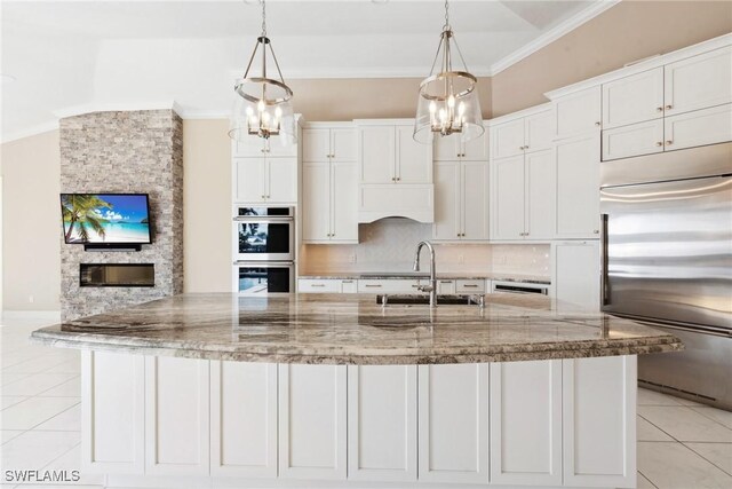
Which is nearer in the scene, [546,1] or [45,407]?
[45,407]

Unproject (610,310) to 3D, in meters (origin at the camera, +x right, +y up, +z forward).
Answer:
(2.12, -0.58, 3.32)

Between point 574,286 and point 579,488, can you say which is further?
point 574,286

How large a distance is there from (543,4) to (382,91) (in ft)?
6.41

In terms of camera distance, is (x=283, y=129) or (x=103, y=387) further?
(x=283, y=129)

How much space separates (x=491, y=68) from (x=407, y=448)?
4.64 metres

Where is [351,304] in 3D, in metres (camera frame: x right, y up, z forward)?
(-0.08, -0.33, 2.15)

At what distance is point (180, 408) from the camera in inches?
69.1

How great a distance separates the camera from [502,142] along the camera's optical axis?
431 centimetres

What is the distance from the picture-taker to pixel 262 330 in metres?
1.52

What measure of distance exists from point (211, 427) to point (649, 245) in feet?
11.0

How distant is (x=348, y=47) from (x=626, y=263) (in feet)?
12.2

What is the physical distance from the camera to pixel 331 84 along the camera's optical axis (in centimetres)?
493

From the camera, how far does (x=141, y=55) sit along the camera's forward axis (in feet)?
15.4

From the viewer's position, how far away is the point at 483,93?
486 cm

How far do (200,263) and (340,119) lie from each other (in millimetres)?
2756

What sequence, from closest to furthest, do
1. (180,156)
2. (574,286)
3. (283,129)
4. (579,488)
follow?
(579,488), (283,129), (574,286), (180,156)

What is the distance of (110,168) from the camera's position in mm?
5320

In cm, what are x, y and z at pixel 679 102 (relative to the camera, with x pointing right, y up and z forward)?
(238, 108, 290)

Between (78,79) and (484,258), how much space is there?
222 inches

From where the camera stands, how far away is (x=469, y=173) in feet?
14.7

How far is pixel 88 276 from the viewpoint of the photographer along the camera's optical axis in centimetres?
540

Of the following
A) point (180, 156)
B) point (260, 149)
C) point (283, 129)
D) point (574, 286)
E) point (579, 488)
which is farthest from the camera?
point (180, 156)
